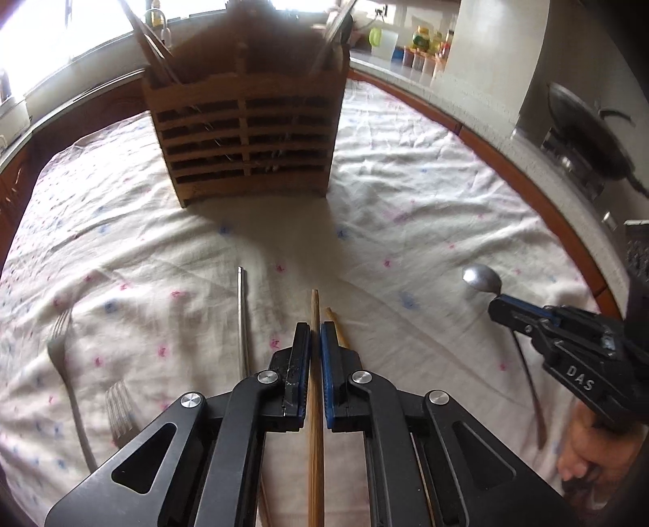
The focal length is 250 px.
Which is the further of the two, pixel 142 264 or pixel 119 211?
pixel 119 211

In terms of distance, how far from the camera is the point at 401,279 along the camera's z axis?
0.184 m

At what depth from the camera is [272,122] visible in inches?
6.49

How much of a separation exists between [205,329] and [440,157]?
0.373m

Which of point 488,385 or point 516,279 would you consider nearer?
point 488,385

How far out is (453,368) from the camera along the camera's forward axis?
0.143 metres

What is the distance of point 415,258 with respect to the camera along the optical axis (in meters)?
0.197

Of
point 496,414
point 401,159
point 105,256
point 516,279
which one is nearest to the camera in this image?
point 496,414

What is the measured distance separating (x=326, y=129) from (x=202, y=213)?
5.03 inches

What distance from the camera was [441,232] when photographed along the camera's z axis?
219mm

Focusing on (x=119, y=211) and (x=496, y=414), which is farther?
(x=119, y=211)

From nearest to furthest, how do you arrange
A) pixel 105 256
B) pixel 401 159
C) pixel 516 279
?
pixel 105 256
pixel 516 279
pixel 401 159

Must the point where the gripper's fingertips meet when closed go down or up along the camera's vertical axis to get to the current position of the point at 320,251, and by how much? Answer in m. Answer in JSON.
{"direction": "up", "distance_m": 0.046}

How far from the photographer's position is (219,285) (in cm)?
16.6

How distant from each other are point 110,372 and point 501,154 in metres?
0.629

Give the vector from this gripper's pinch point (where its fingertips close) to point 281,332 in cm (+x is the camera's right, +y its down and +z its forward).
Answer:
(-1.9, 0.7, 2.1)

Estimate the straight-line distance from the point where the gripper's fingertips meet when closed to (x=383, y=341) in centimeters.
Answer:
5.4

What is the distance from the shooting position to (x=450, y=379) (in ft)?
0.455

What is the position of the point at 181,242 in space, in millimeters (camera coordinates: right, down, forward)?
(-106, -19, 184)

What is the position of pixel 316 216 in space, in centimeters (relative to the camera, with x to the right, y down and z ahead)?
(0.4, -4.2, 21.3)

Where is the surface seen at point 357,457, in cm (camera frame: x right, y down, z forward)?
(2.5, 10.8, 10.9)

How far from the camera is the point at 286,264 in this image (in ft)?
0.596

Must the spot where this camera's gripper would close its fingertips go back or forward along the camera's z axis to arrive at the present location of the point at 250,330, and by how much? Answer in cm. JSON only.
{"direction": "forward", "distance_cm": 1.9}

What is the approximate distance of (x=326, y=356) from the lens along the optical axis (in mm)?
92

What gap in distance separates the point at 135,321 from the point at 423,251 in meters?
0.235

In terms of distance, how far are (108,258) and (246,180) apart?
0.144 meters

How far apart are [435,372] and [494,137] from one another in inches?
18.59
